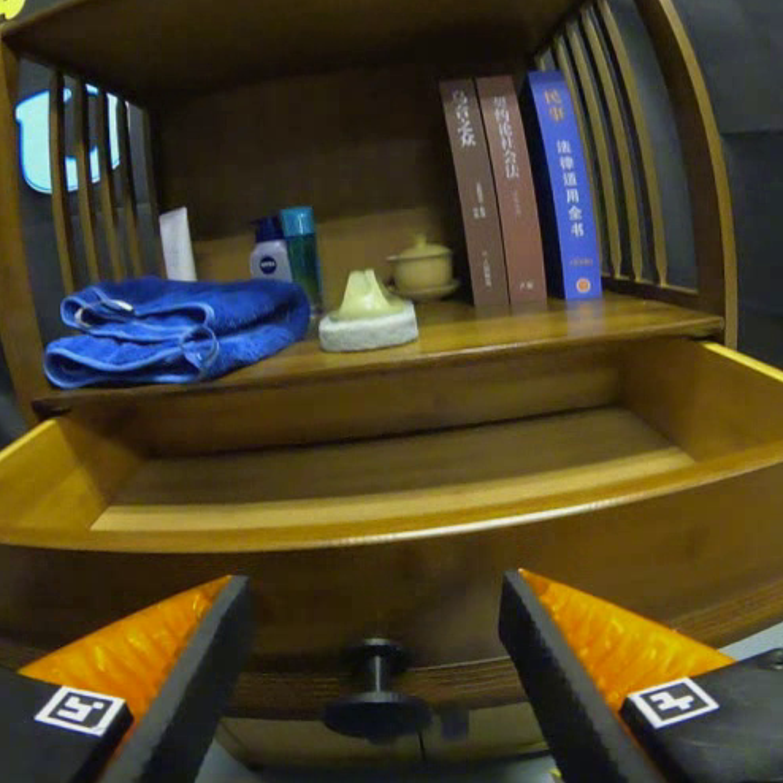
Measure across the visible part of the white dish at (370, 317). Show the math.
True span ≈ 6.5 cm
Edge pixels: (325, 316), (411, 303)
Span in the image = sqrt((411 - 325)^2 + (316 - 303)^2) = 87 px
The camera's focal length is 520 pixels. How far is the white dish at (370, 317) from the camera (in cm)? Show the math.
Depth = focal length * true span / span in the image = 520 * 6.5 / 87 = 38.9 cm
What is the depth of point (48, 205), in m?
0.86
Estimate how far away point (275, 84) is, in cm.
57.6
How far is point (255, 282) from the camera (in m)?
0.43
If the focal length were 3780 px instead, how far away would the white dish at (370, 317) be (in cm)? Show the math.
Depth = focal length * true span / span in the image = 3780 * 6.5 / 87 = 282.4 cm
